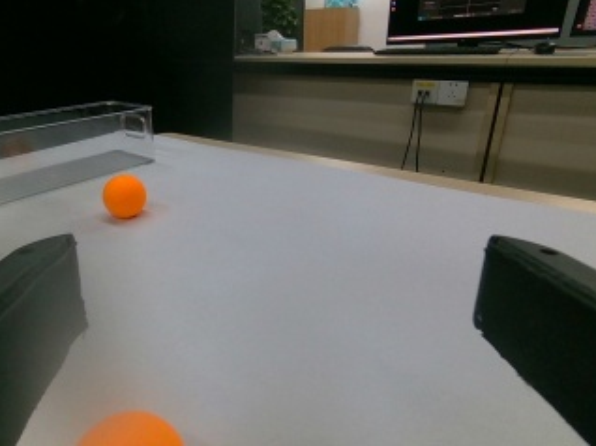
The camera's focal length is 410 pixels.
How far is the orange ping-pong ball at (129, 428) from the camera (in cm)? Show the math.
Actual size ≈ 2.6 cm
Edge pixels: (92, 428), (173, 428)
Apparent size = 173 - 92 = 81 px
Depth = focal length · actual size / apparent size = 410 · 2.6 / 81 = 13.2 cm
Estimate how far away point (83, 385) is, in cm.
19.5
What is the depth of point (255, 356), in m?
0.208
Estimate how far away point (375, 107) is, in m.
1.536
